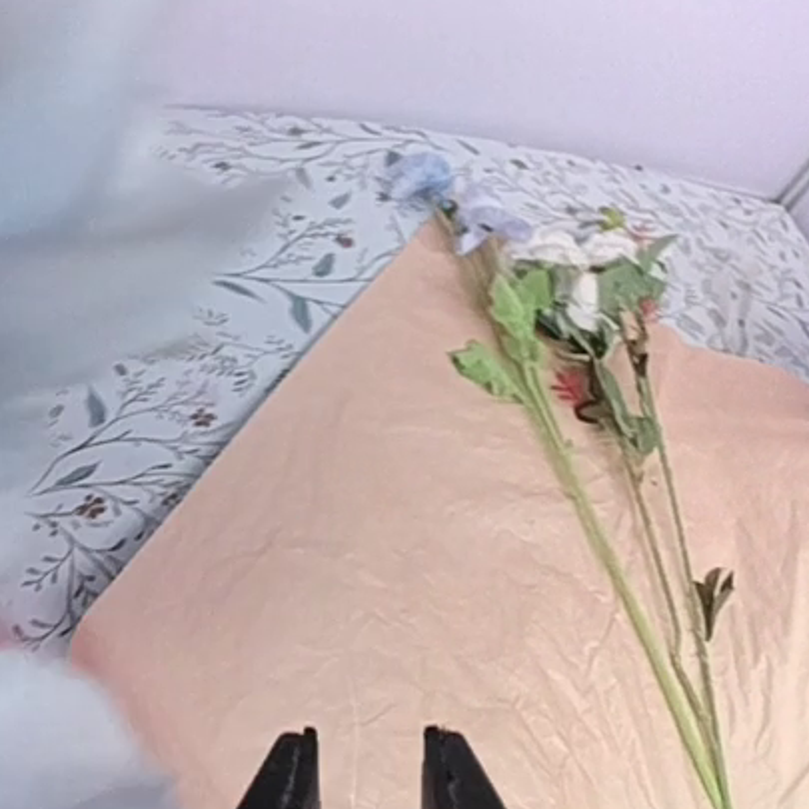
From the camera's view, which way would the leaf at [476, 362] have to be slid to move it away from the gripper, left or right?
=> right
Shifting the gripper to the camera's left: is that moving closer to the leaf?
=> no
